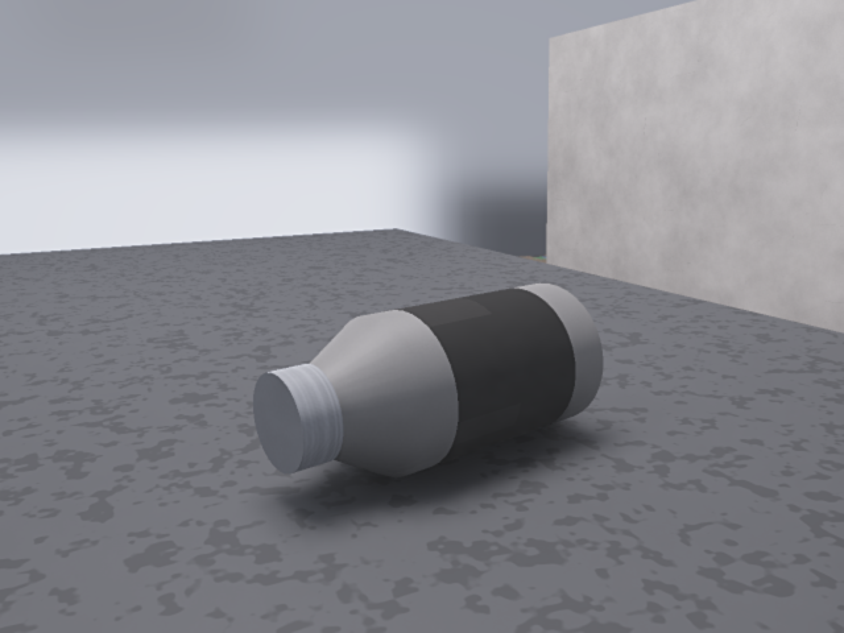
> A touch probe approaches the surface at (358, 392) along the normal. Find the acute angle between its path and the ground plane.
27 degrees
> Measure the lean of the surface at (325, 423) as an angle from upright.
8 degrees
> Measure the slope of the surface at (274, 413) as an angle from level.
90 degrees
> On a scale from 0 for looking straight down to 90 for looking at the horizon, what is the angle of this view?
78 degrees
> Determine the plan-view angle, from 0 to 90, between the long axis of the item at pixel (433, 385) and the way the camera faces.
51 degrees
